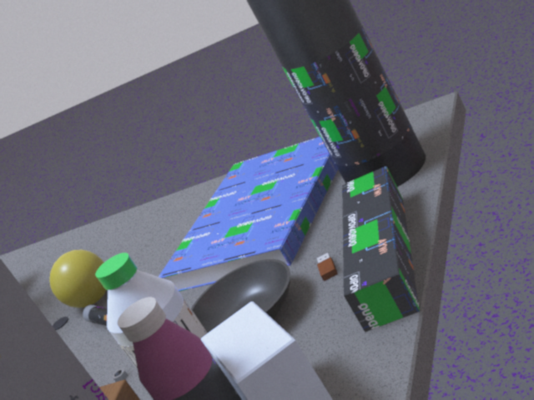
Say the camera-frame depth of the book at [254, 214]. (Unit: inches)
36.2 in
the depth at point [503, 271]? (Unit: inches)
78.6 in
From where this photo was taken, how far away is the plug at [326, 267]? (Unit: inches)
30.8 in
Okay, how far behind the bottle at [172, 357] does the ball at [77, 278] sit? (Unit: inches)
15.2 in
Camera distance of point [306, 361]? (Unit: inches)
23.1 in
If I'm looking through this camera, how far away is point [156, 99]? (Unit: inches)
199.3 in
